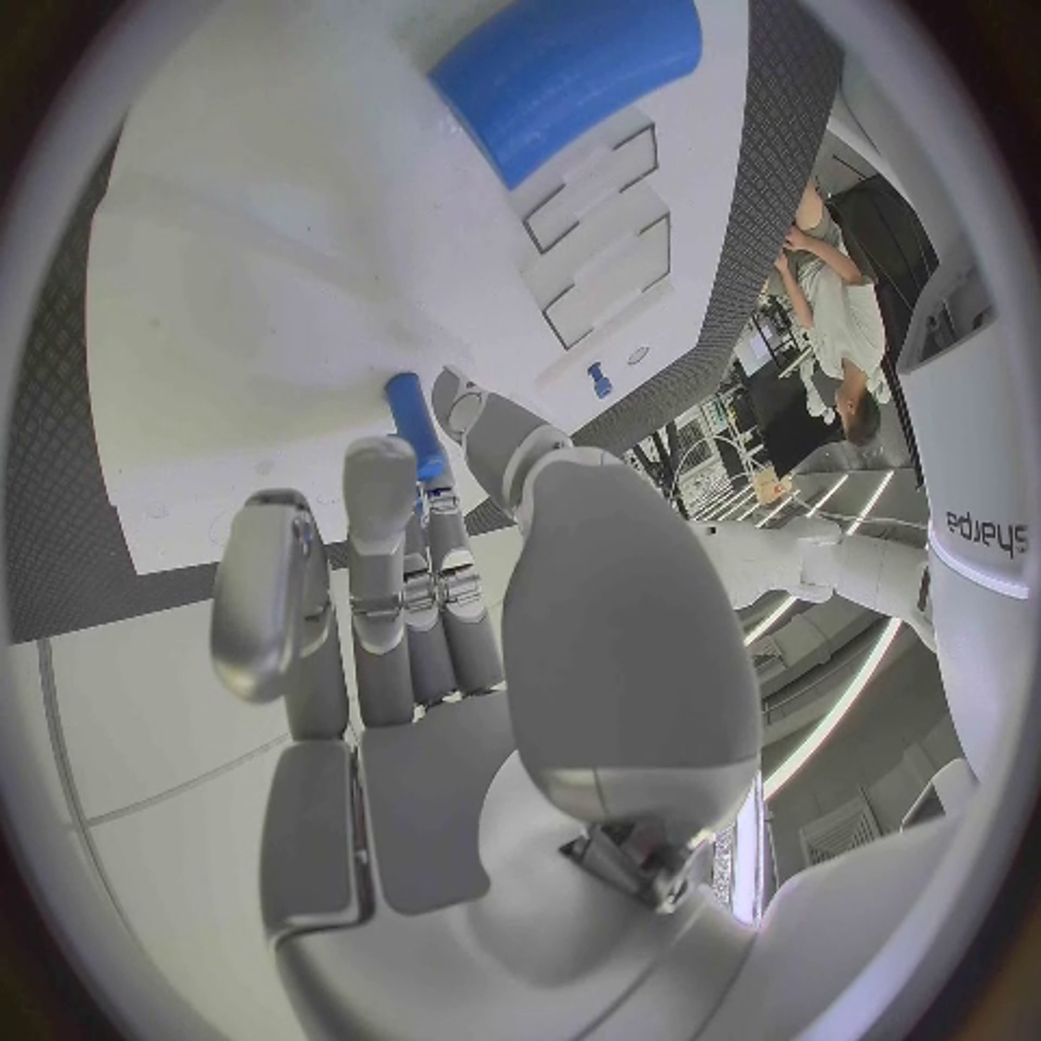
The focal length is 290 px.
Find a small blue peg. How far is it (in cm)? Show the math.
Position in the image: (415, 423)
Edges: (397, 374), (434, 480)
Size in the image = √((434 − 397)² + (480 − 374)²) = 112 px
Actual size ≈ 4.6 cm
Depth = focal length × actual size / size in the image = 290 × 4.6 / 112 = 11.9 cm
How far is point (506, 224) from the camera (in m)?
0.09
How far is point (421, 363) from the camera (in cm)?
13.4
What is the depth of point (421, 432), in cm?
11.8
